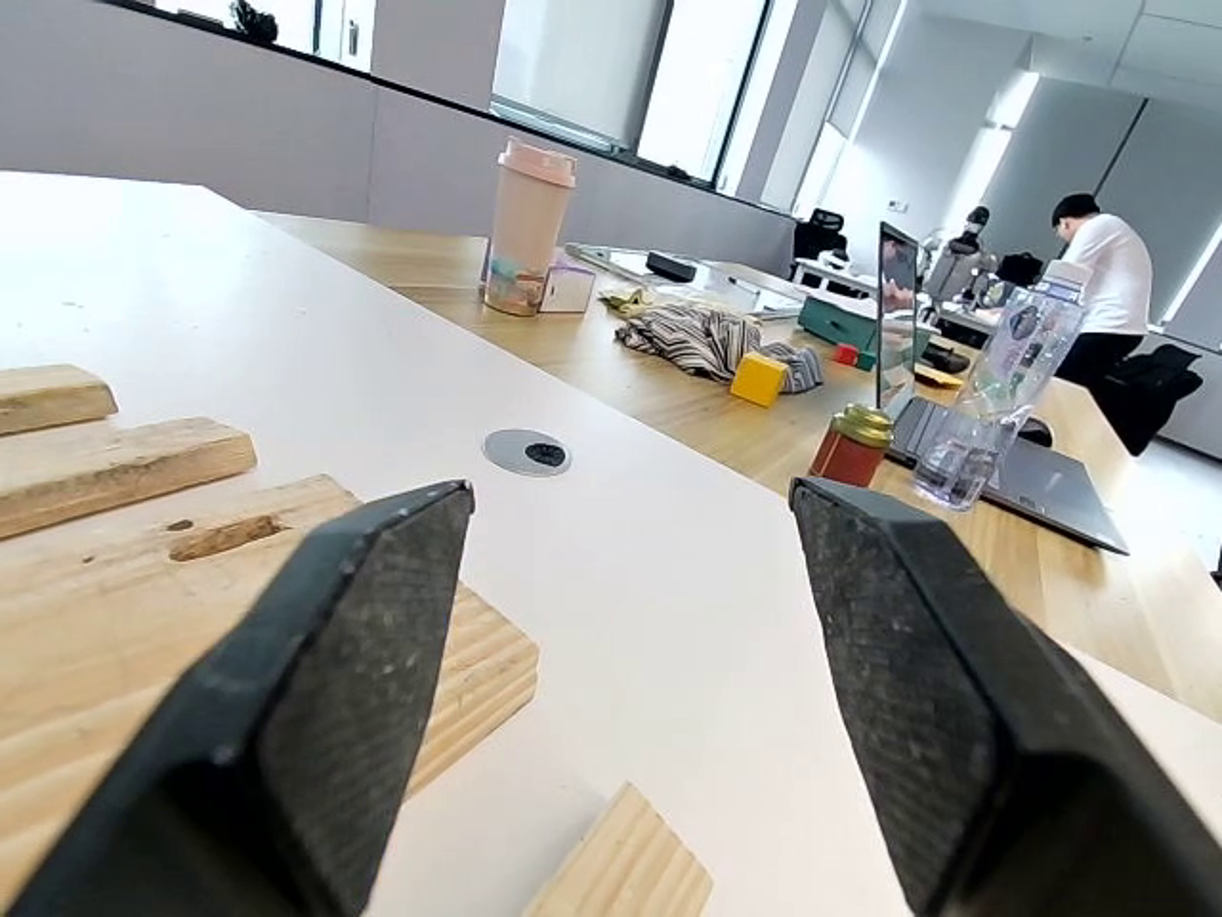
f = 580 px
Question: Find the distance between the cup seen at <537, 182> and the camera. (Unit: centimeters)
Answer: 63.4 centimeters

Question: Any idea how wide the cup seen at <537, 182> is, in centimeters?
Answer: 7.1 centimeters

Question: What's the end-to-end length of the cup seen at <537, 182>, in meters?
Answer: 0.184 meters

